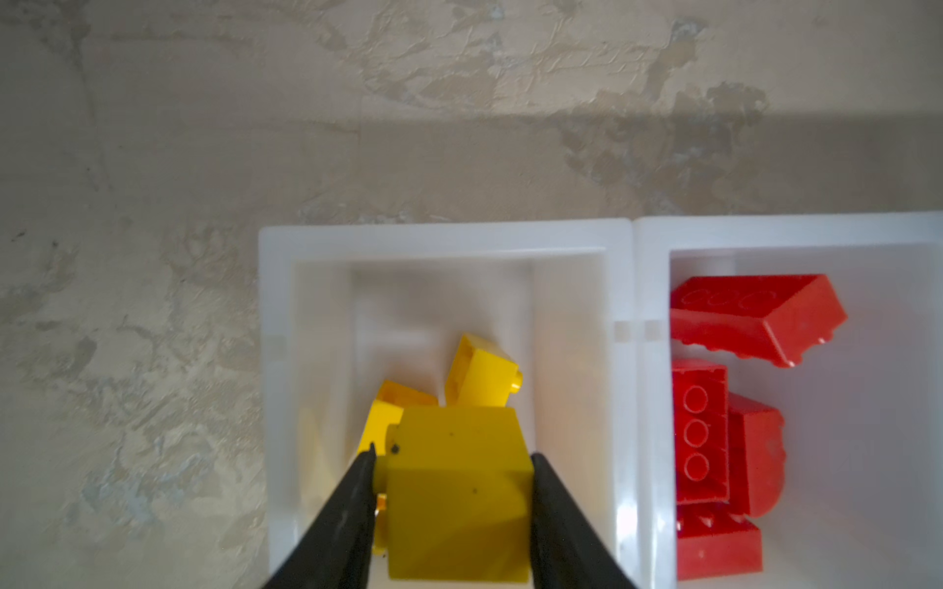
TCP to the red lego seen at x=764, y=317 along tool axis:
48 mm
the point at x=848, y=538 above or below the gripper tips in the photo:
below
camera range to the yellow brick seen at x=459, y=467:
81 mm
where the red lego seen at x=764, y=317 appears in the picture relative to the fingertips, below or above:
above
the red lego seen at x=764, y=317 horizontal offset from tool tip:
right: 120 mm
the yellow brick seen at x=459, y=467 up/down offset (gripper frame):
up: 14 mm
